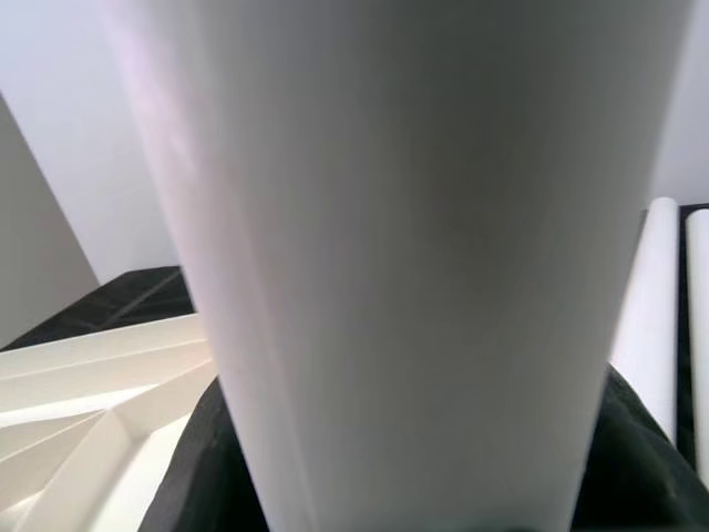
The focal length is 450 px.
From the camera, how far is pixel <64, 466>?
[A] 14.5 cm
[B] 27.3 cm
[B]
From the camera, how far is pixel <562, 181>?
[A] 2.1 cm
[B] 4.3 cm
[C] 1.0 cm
[B]
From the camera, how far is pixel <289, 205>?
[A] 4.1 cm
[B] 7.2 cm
[A]
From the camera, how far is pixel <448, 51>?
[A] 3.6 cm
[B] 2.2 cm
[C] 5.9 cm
[A]
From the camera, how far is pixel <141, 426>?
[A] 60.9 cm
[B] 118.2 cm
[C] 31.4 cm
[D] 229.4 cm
[C]
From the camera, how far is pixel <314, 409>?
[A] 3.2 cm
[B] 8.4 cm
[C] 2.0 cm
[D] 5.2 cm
[D]
